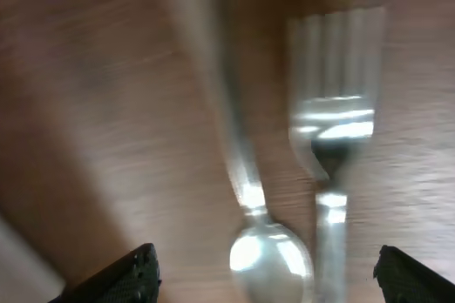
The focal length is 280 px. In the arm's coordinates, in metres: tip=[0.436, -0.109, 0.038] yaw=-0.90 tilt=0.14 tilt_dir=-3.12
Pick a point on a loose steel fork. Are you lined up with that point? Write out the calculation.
Loose steel fork: at (335, 175)
Going straight down, the gripper lands at: (275, 178)
Offset right in the picture ≈ 0.027 m
Offset up in the picture ≈ 0.004 m
Picture right, in the arm's axes = (cos(yaw), sin(yaw)) = (cos(-0.90), sin(-0.90)) = (0.622, -0.783)
Picture up, in the arm's axes = (-sin(yaw), cos(yaw)) = (0.783, 0.622)
Move = offset right × picture right + offset up × picture up = 0.027 × (0.622, -0.783) + 0.004 × (0.783, 0.622) = (0.020, -0.019) m
New position = tip + move = (0.436, -0.109) + (0.020, -0.019) = (0.456, -0.128) m
Length of the move = √(0.020² + (-0.019)²) = 0.028 m
Lined up (within 0.02 m)? 0.028 ≥ 0.02, so no
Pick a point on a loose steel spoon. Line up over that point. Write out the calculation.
Loose steel spoon: at (261, 253)
Going straight down, the gripper lands at: (275, 178)
Offset right in the picture ≈ -0.006 m
Offset up in the picture ≈ -0.053 m
Picture right, in the arm's axes = (cos(yaw), sin(yaw)) = (cos(-0.90), sin(-0.90)) = (0.622, -0.783)
Picture up, in the arm's axes = (-sin(yaw), cos(yaw)) = (0.783, 0.622)
Move = offset right × picture right + offset up × picture up = -0.006 × (0.622, -0.783) + (-0.053) × (0.783, 0.622) = (-0.045, -0.028) m
New position = tip + move = (0.436, -0.109) + (-0.045, -0.028) = (0.391, -0.137) m
Length of the move = √((-0.045)² + (-0.028)²) = 0.053 m
Lined up before the move (within 0.02 m)? 0.053 ≥ 0.02, so no
